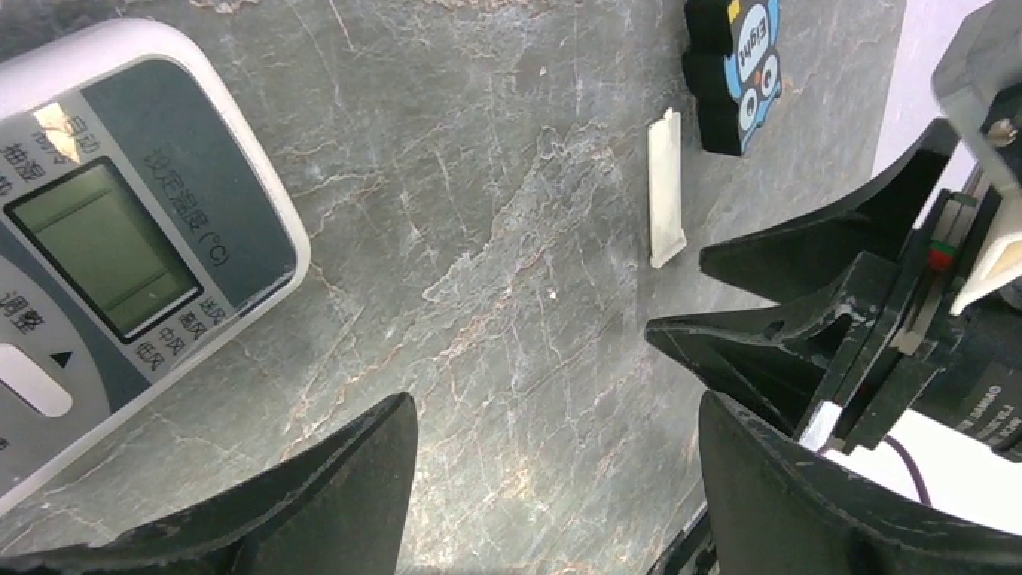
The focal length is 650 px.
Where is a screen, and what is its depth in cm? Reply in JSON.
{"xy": [73, 251], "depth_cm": 9.7}
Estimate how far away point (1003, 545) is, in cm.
6.4
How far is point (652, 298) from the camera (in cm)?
29.5
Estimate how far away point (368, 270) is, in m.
0.163
